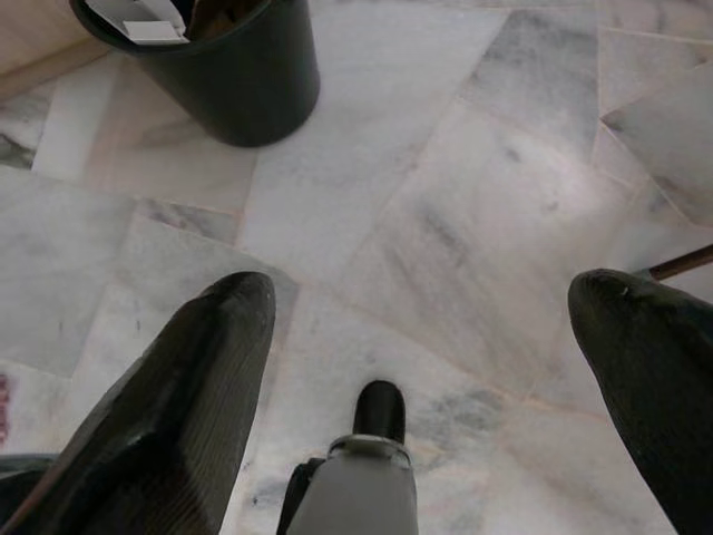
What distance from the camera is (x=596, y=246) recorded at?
0.673 metres

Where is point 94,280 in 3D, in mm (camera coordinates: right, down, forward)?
(-432, 34, 746)

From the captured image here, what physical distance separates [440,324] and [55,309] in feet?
2.056

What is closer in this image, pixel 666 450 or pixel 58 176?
pixel 666 450

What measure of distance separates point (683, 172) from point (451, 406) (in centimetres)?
49.6

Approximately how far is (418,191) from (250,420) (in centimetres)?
64.9

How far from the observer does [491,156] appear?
0.710 m

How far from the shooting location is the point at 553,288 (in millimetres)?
665

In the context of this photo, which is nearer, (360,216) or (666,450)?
(666,450)

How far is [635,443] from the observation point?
8.1 cm

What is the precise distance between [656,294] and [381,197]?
25.56 inches

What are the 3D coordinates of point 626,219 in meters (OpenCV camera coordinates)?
(0.408, -0.061, 0.677)

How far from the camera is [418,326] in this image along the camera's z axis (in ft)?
2.205

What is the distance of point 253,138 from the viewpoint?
2.463 feet

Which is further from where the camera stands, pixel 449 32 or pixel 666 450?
pixel 449 32

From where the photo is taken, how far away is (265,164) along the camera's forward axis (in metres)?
0.749

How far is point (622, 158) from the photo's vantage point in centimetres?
69.2
